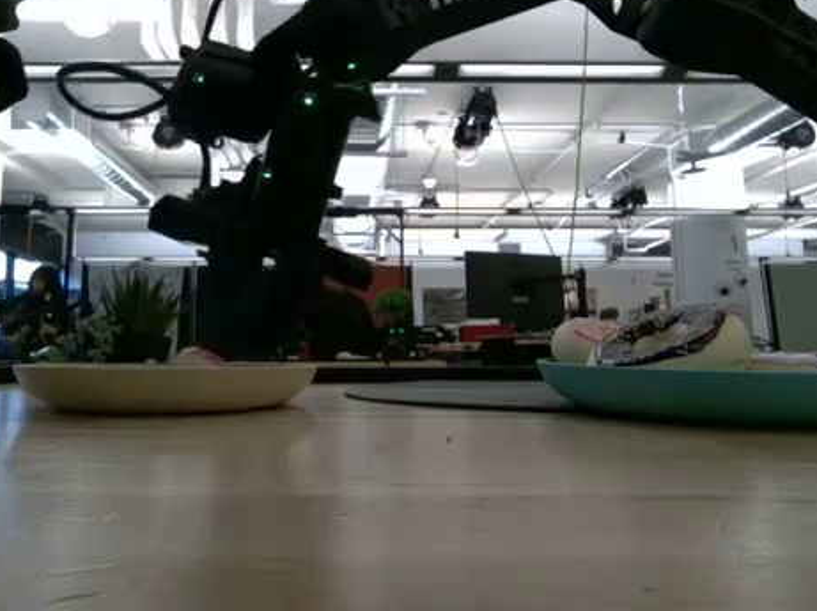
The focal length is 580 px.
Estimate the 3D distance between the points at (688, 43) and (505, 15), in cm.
13.1
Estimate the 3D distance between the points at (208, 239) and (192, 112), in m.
0.130
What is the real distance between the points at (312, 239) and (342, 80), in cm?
13.0
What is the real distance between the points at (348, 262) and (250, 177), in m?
0.101
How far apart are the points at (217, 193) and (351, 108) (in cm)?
12.0
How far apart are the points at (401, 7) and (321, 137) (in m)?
0.109
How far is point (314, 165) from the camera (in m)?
0.415
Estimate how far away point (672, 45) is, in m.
0.425
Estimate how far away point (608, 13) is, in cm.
44.9
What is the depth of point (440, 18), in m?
0.422
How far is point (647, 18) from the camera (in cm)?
42.6
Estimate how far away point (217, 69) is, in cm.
42.5
